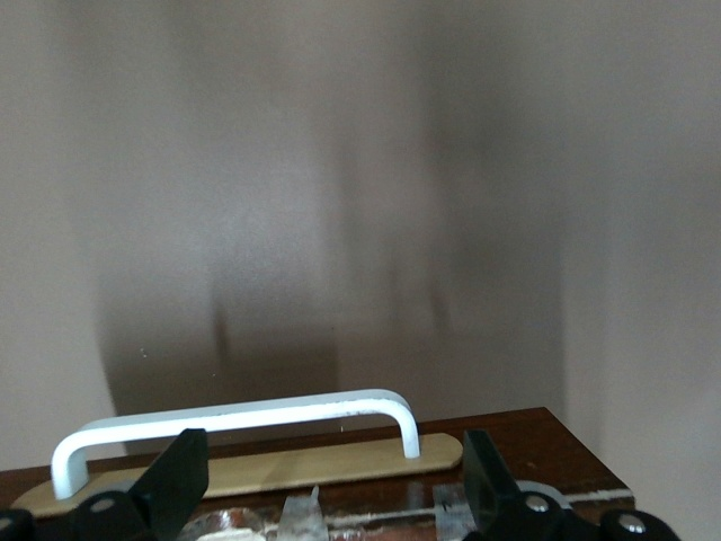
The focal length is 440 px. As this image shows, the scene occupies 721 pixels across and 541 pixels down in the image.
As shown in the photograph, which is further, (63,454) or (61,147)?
(61,147)

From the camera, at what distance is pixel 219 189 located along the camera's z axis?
1.029 feet

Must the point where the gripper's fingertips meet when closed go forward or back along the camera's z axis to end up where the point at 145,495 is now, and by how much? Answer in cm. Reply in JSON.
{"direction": "back", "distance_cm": 5.0}

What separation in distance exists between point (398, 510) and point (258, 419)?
0.07m

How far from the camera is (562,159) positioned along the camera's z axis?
1.042ft

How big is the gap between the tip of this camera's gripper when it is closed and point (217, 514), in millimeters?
65

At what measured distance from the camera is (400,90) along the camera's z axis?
304 mm

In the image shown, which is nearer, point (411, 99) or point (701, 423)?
point (411, 99)

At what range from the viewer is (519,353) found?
1.135ft

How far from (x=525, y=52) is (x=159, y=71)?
253mm

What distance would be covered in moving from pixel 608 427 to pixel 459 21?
0.34 metres

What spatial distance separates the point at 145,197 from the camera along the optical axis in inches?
12.32

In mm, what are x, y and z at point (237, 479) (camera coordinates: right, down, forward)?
(-57, 91, 194)

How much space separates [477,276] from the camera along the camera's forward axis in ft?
1.09

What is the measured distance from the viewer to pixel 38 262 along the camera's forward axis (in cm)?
31.9

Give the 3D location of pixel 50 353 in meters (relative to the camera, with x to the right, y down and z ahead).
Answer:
(-0.242, 0.060, 0.333)

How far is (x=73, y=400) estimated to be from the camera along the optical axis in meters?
0.34

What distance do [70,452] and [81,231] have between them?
0.591 ft

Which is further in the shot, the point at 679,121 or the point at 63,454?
the point at 679,121

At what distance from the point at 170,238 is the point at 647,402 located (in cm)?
40.0

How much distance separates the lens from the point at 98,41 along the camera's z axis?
0.956 ft

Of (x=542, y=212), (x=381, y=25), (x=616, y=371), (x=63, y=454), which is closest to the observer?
(x=63, y=454)

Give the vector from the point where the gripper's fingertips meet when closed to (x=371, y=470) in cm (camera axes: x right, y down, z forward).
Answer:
(1.4, 2.5, 3.0)

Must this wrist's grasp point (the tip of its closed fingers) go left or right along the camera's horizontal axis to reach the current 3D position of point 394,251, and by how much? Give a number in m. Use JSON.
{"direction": "right", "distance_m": 0.033}

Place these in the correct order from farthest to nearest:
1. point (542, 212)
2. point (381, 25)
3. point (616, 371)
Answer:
point (616, 371) → point (542, 212) → point (381, 25)

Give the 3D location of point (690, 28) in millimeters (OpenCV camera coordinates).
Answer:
(227, -171, 302)

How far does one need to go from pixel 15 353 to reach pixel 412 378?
1.010 ft
